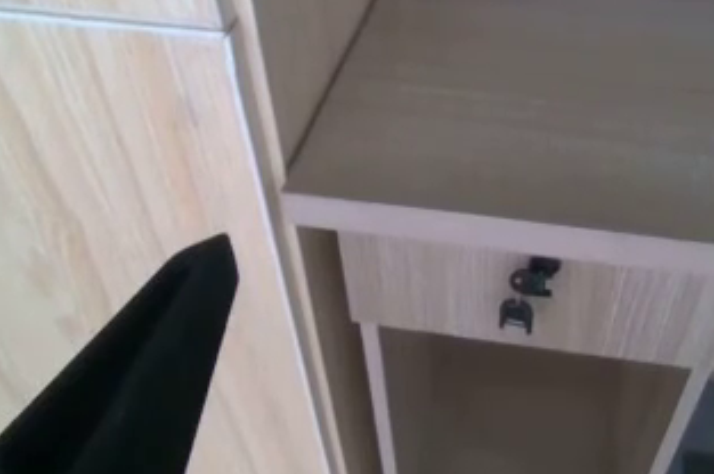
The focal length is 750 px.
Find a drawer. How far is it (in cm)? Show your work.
Position in the image: (619, 311)
Endpoints: (347, 279), (711, 323)
Apparent size = sqrt((711 - 347)**2 + (323 - 279)**2) = 367 px
Real size ~ 26.1 cm
Distance = focal length * real size / apparent size = 750 * 26.1 / 367 = 53.3 cm
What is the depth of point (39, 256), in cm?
56.3
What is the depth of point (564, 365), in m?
1.06
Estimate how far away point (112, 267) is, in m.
0.56
